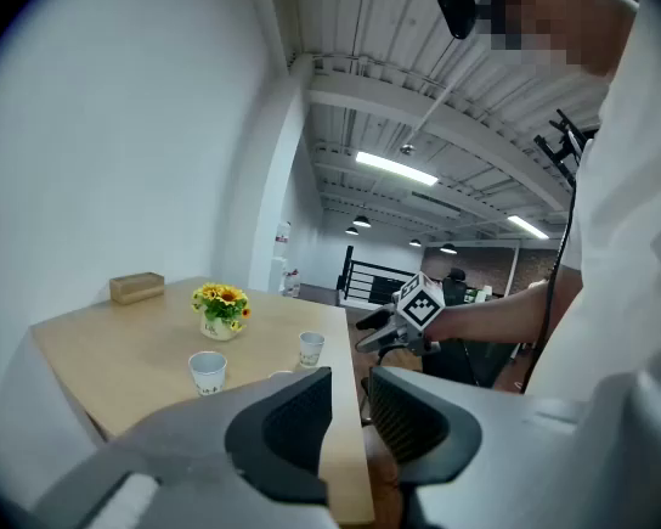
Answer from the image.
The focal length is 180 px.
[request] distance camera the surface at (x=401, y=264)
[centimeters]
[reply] That's 443.2 cm.
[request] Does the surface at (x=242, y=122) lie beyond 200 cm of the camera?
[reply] no
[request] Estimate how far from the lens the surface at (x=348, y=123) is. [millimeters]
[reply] 2155 mm.
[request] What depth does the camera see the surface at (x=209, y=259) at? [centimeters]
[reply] About 118.6 cm.
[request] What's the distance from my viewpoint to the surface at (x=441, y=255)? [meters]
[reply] It's about 4.447 m away.
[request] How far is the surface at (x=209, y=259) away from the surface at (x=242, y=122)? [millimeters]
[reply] roughly 1030 mm
